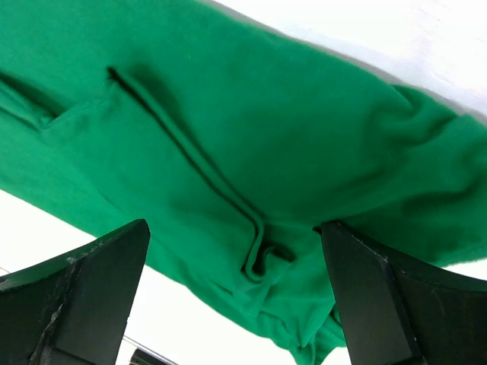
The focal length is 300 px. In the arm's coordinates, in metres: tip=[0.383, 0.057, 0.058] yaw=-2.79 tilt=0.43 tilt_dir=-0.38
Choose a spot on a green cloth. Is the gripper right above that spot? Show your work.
Green cloth: pixel (227, 133)
Spot straight below the gripper: (236, 220)
Error right in the image ≈ -0.002 m
Error up in the image ≈ 0.047 m
Image right, in the arm's axes = (cos(yaw), sin(yaw)) = (cos(-2.79), sin(-2.79)) = (-0.939, -0.344)
Image up, in the arm's axes = (-sin(yaw), cos(yaw)) = (0.344, -0.939)
Move = error right × image right + error up × image up = -0.002 × (-0.939, -0.344) + 0.047 × (0.344, -0.939) = (0.018, -0.043) m
Goal = tip + move = (0.383, 0.057) + (0.018, -0.043) = (0.401, 0.014) m
Distance to move = √(0.018² + (-0.043)²) = 0.047 m
Lined up (within 0.02 m)? 0.047 ≥ 0.02, so no
